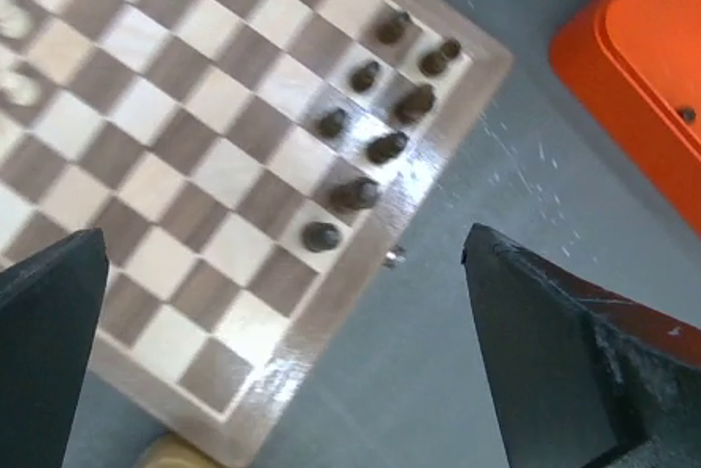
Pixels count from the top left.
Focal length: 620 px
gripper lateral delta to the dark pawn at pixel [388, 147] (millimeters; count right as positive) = +59
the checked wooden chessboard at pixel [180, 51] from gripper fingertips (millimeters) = 228
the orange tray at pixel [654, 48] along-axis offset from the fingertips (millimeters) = 242
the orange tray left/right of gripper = right
